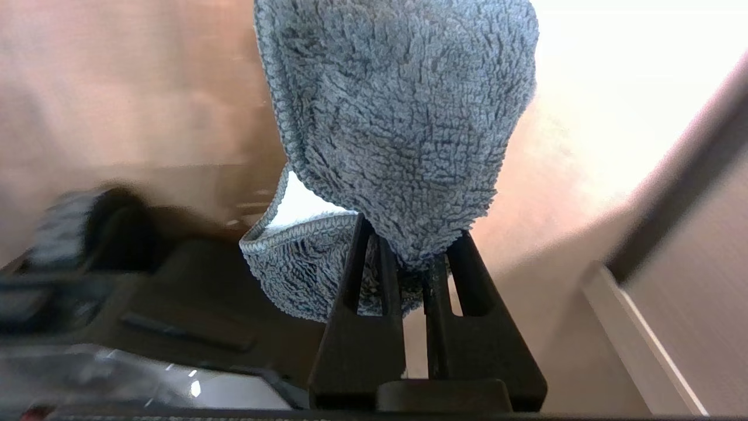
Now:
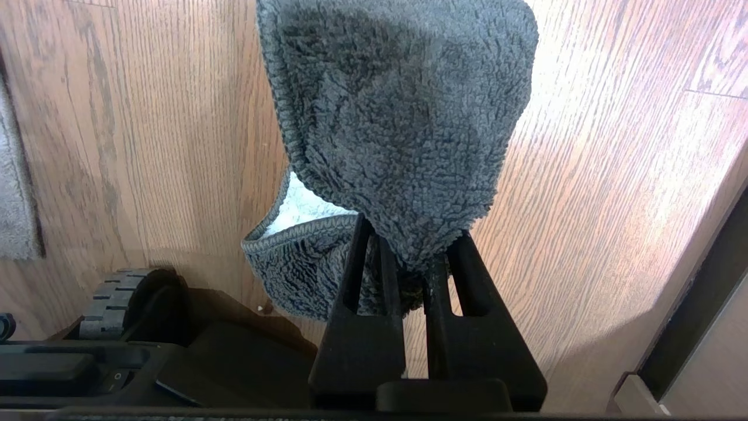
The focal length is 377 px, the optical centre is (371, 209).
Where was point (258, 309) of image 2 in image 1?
[233, 222]
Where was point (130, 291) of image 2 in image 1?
[80, 219]
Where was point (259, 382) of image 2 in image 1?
[239, 298]
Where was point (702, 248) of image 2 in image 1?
[689, 144]
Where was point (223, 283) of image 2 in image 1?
[187, 199]
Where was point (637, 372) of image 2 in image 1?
[605, 263]
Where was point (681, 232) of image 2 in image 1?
[672, 127]
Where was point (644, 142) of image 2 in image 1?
[653, 25]
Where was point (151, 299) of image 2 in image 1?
[107, 223]
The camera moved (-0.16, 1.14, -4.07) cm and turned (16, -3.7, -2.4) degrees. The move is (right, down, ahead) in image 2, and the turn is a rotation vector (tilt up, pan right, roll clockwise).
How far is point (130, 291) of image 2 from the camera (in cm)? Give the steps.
Same point in image 1: (80, 219)
Lens distortion: small
With the camera's turn undone = (80, 219) rotated by (-16, 3.7, 2.4) degrees = (104, 313)
Shift in x = 104 - 130 = -26 px
Pixels from centre = 104 - 371 = -267 px
Depth = (focal length * move right - pixels from centre * move ahead) / shift = (377 * (-0.16) - (-267) * (-4.07)) / (-26) = (-60.32 - 1086.69) / (-26) = -1147.01 / (-26) = 44.1 cm
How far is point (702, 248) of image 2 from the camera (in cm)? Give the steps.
Same point in image 1: (689, 144)
Lens distortion: too large to triangulate
Estimated depth: about 49.0 cm
